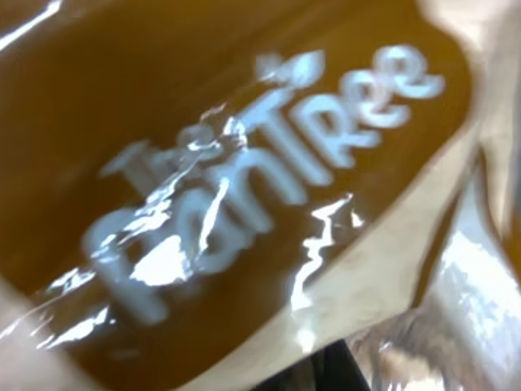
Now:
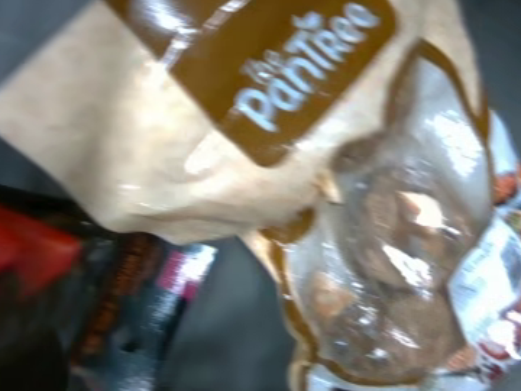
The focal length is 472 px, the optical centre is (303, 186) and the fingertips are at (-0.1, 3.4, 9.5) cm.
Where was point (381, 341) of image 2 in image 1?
out of view
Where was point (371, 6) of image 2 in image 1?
[430, 56]
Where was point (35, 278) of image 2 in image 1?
out of view
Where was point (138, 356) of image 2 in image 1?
out of view
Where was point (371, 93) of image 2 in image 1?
[403, 242]
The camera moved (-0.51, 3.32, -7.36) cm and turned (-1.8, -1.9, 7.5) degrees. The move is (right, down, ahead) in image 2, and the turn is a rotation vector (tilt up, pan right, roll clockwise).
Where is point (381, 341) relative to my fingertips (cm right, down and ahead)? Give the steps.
Same point in image 1: out of view, so can't triangulate
Depth ≈ 16.3 cm
Right of the camera = (x - centre x) × depth / focal length = (381 - 303) × 16.3 / 472 = 2.7 cm
Down from the camera = (y - centre y) × depth / focal length = (341 - 186) × 16.3 / 472 = 5.4 cm
From the fingertips = (right, down, depth) - fingertips = (2.7, 5.4, 16.3) - (-0.1, 3.4, 9.5) = (2.8, 2.0, 6.8) cm
If I closed now, would that point be between the fingertips? no
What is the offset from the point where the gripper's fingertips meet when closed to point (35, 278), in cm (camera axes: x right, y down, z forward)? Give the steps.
Same point in image 1: out of view, so can't triangulate
Depth ≈ 13.5 cm
Right of the camera ≈ -7.8 cm
Down from the camera ≈ 2.7 cm
From the fingertips = (right, down, depth) - fingertips = (-7.8, 2.7, 13.5) - (-0.1, 3.4, 9.5) = (-7.7, -0.7, 4.0) cm
If I closed now, would that point be between the fingertips? no
